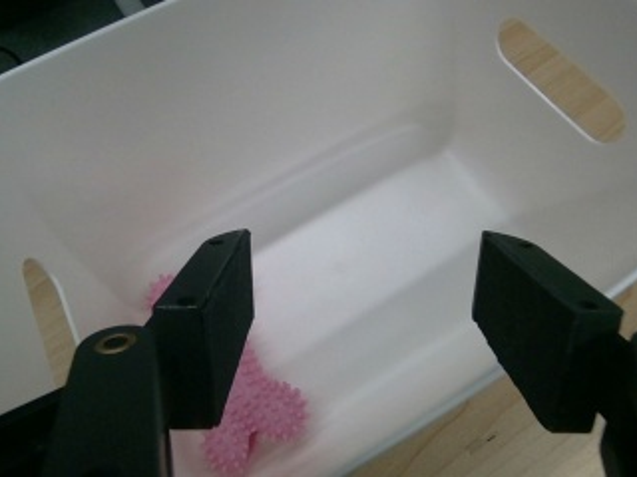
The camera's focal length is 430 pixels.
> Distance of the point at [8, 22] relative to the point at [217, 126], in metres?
1.615 metres
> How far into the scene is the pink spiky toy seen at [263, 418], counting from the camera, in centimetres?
21.9 centimetres
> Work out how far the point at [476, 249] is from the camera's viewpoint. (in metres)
0.276 metres
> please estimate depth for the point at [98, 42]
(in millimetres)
176 millimetres
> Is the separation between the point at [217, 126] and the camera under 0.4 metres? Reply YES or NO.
YES
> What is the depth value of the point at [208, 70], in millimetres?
212 millimetres
